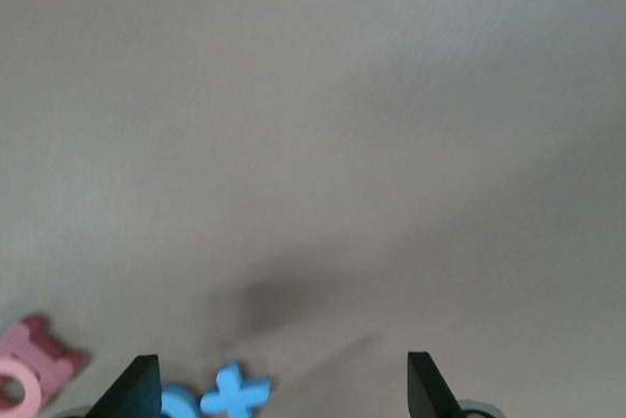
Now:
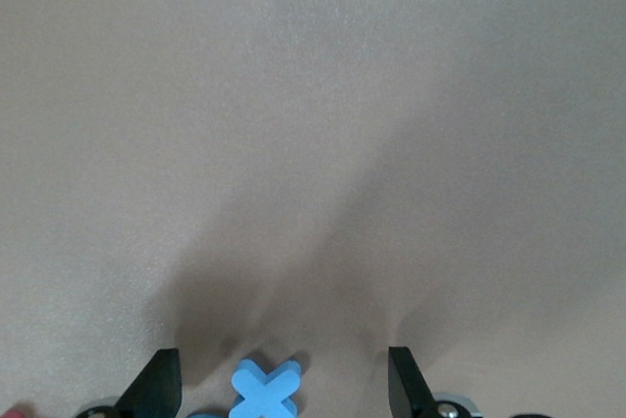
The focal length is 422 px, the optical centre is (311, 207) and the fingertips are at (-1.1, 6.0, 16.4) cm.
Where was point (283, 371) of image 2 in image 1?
[257, 383]
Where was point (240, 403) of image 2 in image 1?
[213, 394]
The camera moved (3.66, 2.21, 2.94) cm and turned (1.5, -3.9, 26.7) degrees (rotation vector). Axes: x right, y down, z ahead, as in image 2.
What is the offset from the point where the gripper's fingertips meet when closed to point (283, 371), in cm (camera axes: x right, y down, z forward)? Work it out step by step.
Same point in image 1: (257, 383)
Lens distortion: small
Without the rotation = (257, 383) rotated by (-1.5, 3.9, -26.7) degrees = (373, 395)
Parallax in x = 373 - 283 = 90 px
Pixels from centre = 373 - 311 = 62 px
Depth = (focal length × move right - pixels from centre × move ahead) / parallax = (422 × 3.66 - 62 × 2.94) / 90 = (1544.52 - 182.28) / 90 = 1362.24 / 90 = 15.1 cm
Right of the camera = (x - centre x) × depth / focal length = (283 - 311) × 15.1 / 422 = -1.0 cm
Down from the camera = (y - centre y) × depth / focal length = (371 - 207) × 15.1 / 422 = 5.9 cm
From the fingertips = (right, down, depth) - fingertips = (-1.0, 5.9, 15.1) - (-1.1, 6.0, 16.4) = (0.1, -0.1, -1.3) cm
Between the fingers? yes
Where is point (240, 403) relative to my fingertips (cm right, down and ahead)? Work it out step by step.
Same point in image 1: (213, 394)
Lens distortion: small
Without the rotation = (213, 394) rotated by (-1.5, 3.9, -26.7) degrees = (338, 424)
Parallax in x = 338 - 240 = 98 px
Pixels from centre = 338 - 311 = 27 px
Depth = (focal length × move right - pixels from centre × move ahead) / parallax = (422 × 3.66 - 27 × 2.94) / 98 = (1544.52 - 79.38) / 98 = 1465.14 / 98 = 15.0 cm
Right of the camera = (x - centre x) × depth / focal length = (240 - 311) × 15.0 / 422 = -2.5 cm
Down from the camera = (y - centre y) × depth / focal length = (403 - 207) × 15.0 / 422 = 7.0 cm
From the fingertips = (right, down, depth) - fingertips = (-2.5, 7.0, 15.0) - (-1.1, 6.0, 16.4) = (-1.4, 1.0, -1.4) cm
Between the fingers? yes
